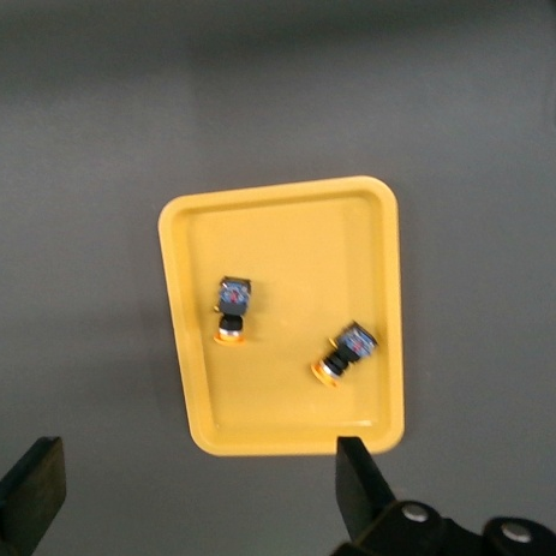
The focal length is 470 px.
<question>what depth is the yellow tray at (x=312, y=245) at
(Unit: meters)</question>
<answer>0.545</answer>
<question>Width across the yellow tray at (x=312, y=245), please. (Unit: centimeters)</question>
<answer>26.6</answer>
